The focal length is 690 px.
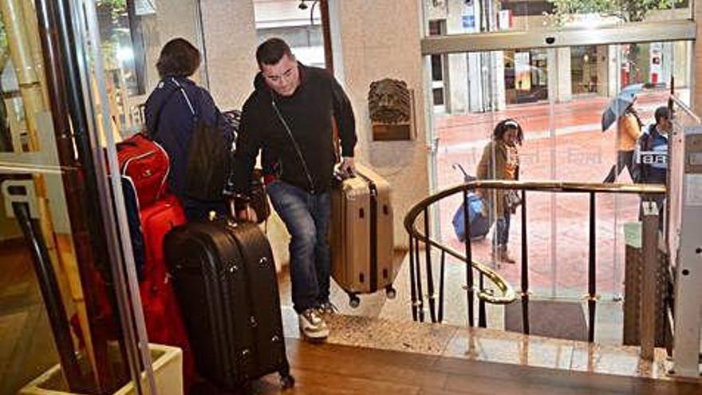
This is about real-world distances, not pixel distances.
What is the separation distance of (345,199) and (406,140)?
274 centimetres

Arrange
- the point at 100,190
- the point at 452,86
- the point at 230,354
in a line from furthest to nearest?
the point at 452,86, the point at 230,354, the point at 100,190

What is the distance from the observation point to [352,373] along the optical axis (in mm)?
2764

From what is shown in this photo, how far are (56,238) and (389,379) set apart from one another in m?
1.50

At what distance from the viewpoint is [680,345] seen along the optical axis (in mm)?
2555

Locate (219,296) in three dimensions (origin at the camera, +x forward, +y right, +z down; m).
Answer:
(2.36, -0.45, 0.34)

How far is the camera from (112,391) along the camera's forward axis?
1.76 meters

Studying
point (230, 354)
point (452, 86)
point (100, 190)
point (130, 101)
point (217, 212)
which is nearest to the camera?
point (100, 190)

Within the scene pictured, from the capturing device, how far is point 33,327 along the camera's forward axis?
6.30 ft

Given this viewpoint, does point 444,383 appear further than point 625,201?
No

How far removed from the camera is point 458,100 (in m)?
6.38

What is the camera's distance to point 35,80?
153 centimetres

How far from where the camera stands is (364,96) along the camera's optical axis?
19.4ft

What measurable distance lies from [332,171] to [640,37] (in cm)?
342

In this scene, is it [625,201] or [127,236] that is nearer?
[127,236]

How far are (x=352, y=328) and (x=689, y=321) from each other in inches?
55.3

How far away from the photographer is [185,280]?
241cm

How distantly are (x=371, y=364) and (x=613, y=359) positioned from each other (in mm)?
969

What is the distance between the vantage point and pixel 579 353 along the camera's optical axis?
2.83m

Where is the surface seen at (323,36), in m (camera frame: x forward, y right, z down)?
(5.90, -0.24, -1.38)

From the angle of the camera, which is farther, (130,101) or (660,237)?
(130,101)

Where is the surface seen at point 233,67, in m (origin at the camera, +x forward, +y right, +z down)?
(5.11, -0.87, -0.96)

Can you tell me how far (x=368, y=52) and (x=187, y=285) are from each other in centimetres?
381
